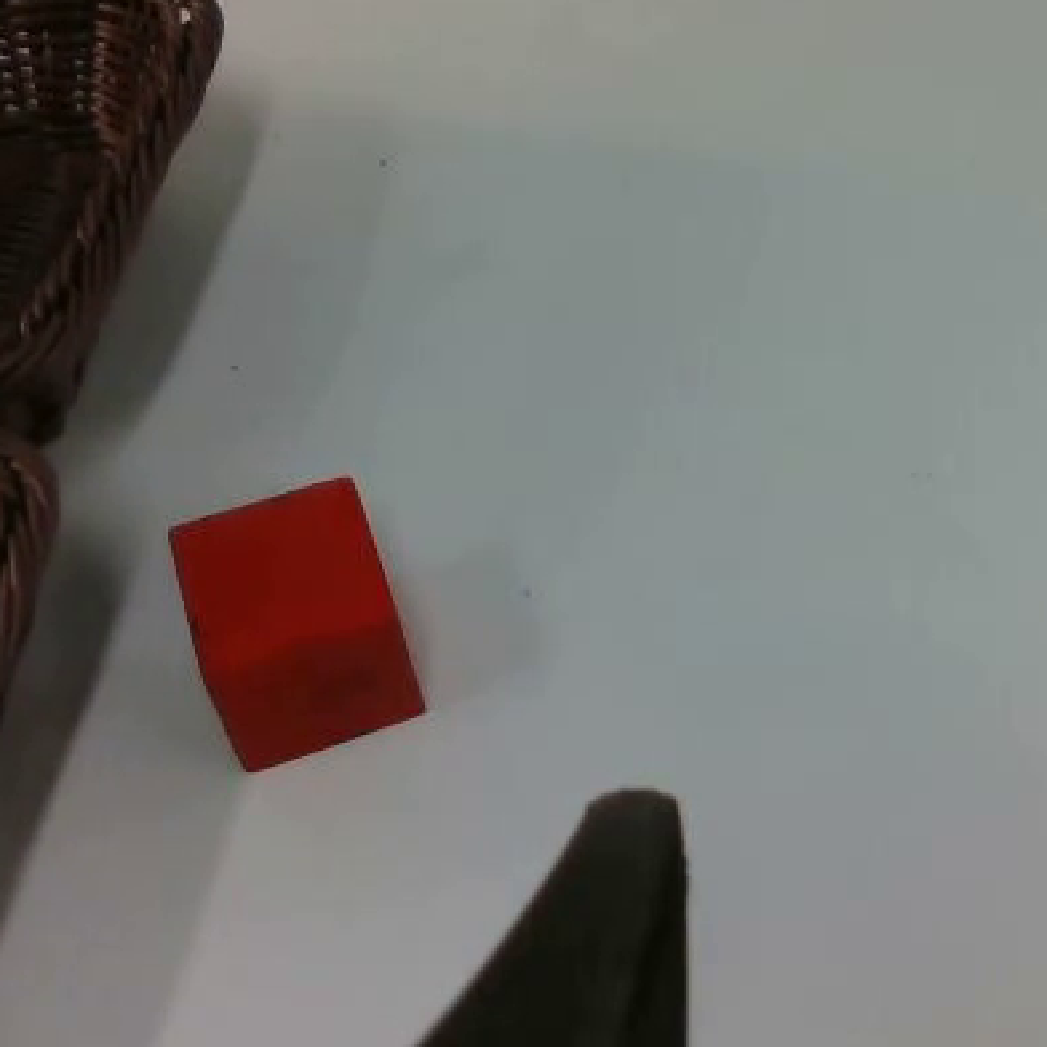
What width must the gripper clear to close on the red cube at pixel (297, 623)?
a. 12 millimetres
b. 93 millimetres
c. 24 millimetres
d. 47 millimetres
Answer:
d. 47 millimetres
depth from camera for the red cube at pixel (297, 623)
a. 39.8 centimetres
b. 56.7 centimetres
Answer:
a. 39.8 centimetres
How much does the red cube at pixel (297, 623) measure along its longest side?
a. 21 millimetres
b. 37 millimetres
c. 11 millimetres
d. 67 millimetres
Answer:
d. 67 millimetres
